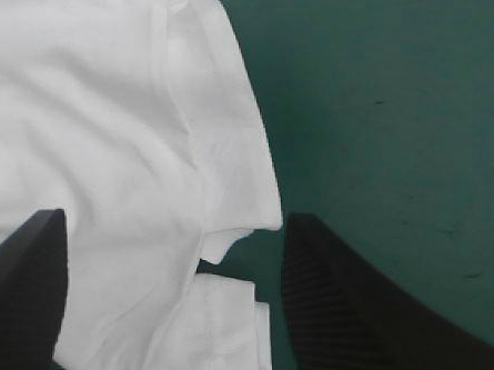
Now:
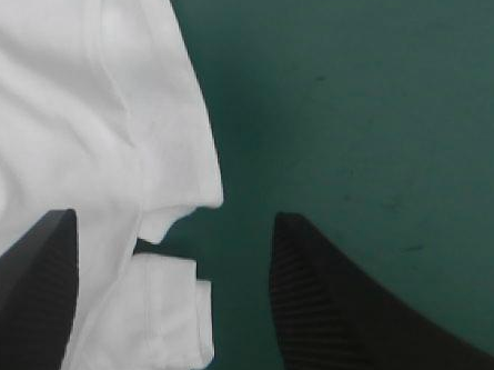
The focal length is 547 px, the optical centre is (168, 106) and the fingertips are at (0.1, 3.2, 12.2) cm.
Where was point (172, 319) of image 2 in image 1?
[232, 340]
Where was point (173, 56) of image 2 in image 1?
[235, 81]
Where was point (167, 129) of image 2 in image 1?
[227, 152]
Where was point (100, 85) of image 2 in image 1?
[165, 109]
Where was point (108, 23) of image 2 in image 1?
[172, 50]
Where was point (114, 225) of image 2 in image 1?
[178, 244]
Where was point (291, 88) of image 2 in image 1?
[348, 110]
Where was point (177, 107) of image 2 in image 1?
[237, 131]
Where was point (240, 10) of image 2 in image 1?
[299, 35]
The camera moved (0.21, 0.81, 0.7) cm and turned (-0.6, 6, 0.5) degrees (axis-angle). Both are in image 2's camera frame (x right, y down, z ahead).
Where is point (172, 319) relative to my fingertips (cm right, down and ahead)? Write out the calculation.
Same point in image 1: (232, 340)
Lens distortion: small, but the parallax is too slight for a reliable depth
Estimated depth ≈ 26.3 cm
Right of the camera = (x − centre x) × depth / focal length = (172 − 168) × 26.3 / 547 = 0.2 cm
Down from the camera = (y − centre y) × depth / focal length = (319 − 106) × 26.3 / 547 = 10.2 cm
Offset = (right, down, depth) − fingertips = (0.2, 10.2, 26.3) − (0.1, 3.2, 12.2) = (0.1, 7.0, 14.1) cm
Would the fingertips close on that exact spot? no
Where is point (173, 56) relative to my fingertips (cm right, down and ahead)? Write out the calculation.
Same point in image 1: (235, 81)
Lens distortion: small
With the camera's turn undone = (235, 81) rotated by (0.6, -6, -0.5) degrees = (177, 75)
Parallax in y = 75 − 56 = 19 px
Pixels from centre = 75 − 106 = -31 px
Depth = (focal length × move down − pixels from centre × move ahead) / parallax = (547 × 0.81 − (-31) × 0.7) / 19 = (443.07 − (-21.7)) / 19 = 464.77 / 19 = 24.5 cm
Right of the camera = (x − centre x) × depth / focal length = (173 − 168) × 24.5 / 547 = 0.2 cm
Down from the camera = (y − centre y) × depth / focal length = (56 − 106) × 24.5 / 547 = -2.2 cm
Offset = (right, down, depth) − fingertips = (0.2, -2.2, 24.5) − (0.1, 3.2, 12.2) = (0.1, -5.4, 12.3) cm
Would the fingertips close on that exact spot? no
